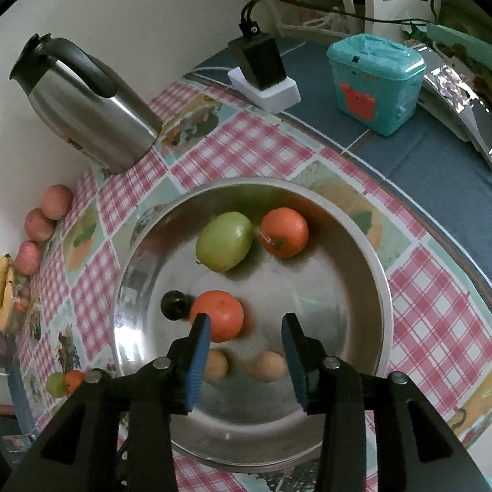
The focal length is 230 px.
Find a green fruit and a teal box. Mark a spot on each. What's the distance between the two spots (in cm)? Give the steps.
Green fruit: pixel (225, 241), depth ≈ 17.4 cm
Teal box: pixel (380, 82), depth ≈ 12.3 cm
Offset in the image plane ≈ 18.3 cm
Depth offset = 17.4 - 12.3 = 5.1 cm
Total distance = √(offset in the image plane² + depth offset²) = √(18.3² + 5.1²) = 19.0 cm
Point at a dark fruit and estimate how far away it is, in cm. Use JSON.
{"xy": [174, 301], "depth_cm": 19.4}
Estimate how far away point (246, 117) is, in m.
0.250
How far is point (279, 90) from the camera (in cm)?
21.3
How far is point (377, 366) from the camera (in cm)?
11.3
